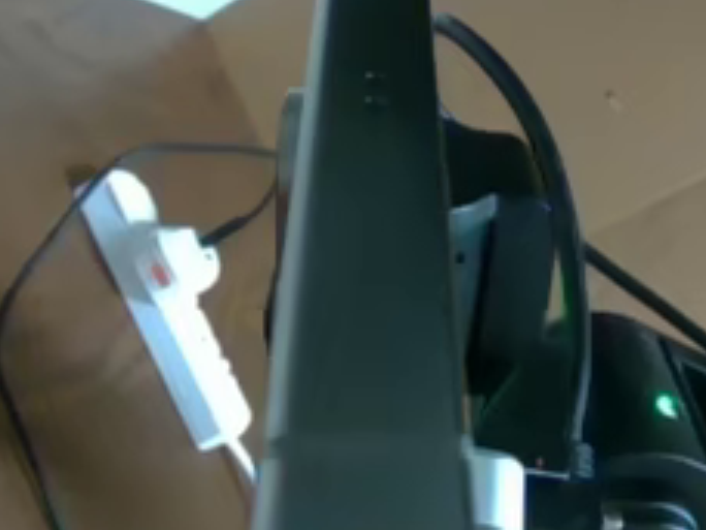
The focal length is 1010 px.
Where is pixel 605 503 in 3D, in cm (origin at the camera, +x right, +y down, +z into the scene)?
(6.8, 6.4, 27.0)

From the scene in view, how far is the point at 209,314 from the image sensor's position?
0.836 metres

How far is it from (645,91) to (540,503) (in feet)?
2.675

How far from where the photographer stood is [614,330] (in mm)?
305

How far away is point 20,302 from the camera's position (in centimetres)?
60.6

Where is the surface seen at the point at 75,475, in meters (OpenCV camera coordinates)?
(-0.155, 0.118, 0.577)

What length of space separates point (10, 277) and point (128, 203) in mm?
126

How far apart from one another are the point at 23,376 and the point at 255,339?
33.8 centimetres

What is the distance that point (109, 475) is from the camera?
0.607m

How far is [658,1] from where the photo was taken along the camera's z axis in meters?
0.997

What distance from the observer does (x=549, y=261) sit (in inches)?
10.08

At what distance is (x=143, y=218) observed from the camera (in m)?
0.728

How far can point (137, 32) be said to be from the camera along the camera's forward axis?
974 millimetres

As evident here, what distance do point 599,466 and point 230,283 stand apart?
660mm

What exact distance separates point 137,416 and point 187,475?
0.183ft

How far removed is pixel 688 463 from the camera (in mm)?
275

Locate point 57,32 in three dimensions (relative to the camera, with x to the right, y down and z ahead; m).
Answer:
(-0.238, -0.188, 0.814)

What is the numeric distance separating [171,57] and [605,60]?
442 millimetres
